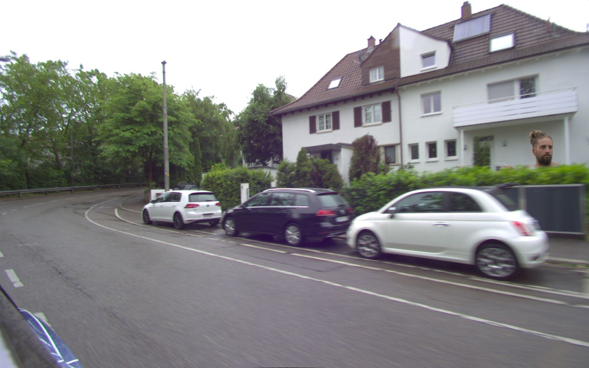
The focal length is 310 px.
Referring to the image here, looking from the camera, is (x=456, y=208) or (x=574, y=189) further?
(x=574, y=189)

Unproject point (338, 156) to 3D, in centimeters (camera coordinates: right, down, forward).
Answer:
(308, -164, 1942)

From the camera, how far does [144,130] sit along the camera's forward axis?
24018mm

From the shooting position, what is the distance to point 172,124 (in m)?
26.4

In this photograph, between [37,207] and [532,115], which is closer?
[532,115]

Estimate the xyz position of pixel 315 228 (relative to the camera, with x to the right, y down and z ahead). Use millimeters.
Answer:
(616, 1072, 7437)

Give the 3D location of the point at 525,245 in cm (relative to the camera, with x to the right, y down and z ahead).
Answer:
(359, 93, 465)

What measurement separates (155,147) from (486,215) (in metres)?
24.3

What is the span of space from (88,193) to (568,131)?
4960 centimetres

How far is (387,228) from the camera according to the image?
6131mm

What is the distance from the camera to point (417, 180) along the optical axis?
9631mm

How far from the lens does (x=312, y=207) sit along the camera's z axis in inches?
299

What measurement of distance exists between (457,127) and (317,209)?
11785 millimetres

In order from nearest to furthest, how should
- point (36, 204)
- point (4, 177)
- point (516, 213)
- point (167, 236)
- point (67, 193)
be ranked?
point (516, 213) < point (167, 236) < point (36, 204) < point (4, 177) < point (67, 193)

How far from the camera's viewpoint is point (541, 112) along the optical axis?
13.6 metres

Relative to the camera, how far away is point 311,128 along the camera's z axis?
2273 cm

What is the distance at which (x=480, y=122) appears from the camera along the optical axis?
14968mm

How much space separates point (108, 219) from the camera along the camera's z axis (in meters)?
16.8

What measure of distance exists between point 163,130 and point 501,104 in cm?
2299

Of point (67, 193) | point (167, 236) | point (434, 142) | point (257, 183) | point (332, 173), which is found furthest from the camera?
point (67, 193)

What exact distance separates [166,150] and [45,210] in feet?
30.8

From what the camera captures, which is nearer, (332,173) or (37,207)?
(332,173)

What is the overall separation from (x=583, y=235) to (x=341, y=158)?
42.9ft
